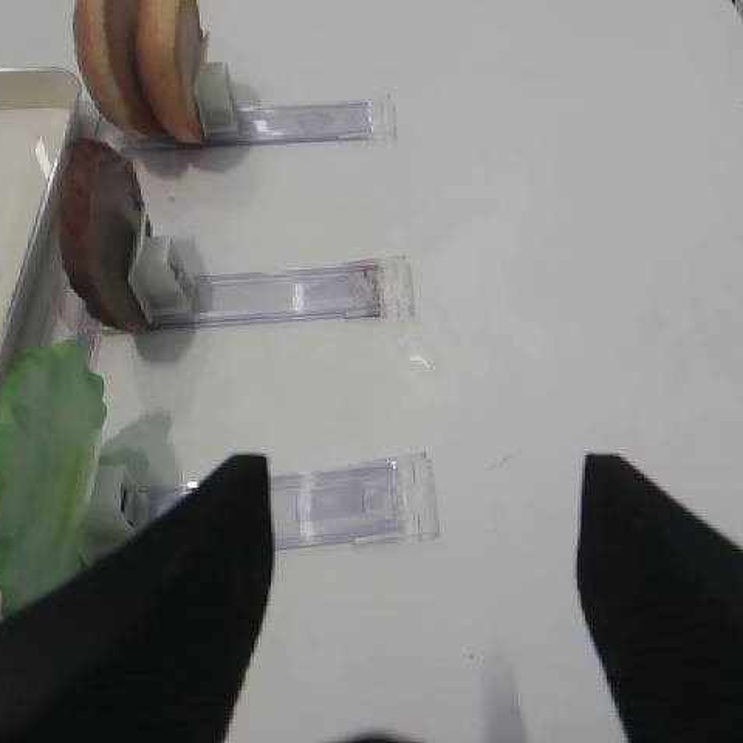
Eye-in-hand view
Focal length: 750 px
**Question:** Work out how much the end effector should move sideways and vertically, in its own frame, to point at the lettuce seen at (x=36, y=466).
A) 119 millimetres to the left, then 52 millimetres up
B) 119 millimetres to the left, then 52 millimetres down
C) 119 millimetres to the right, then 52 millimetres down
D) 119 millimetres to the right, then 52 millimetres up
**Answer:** B)

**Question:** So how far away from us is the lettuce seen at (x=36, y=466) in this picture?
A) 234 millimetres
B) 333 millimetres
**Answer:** A)

